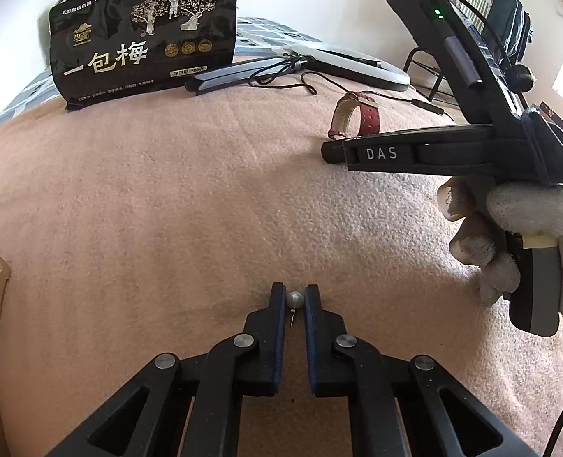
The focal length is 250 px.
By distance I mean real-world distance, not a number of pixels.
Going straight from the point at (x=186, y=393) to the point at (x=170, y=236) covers 8.9 cm.
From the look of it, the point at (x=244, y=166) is 17.7 cm from the camera.
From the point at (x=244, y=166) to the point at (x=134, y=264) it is 10.1 cm.
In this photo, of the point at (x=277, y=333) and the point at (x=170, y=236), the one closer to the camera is the point at (x=277, y=333).
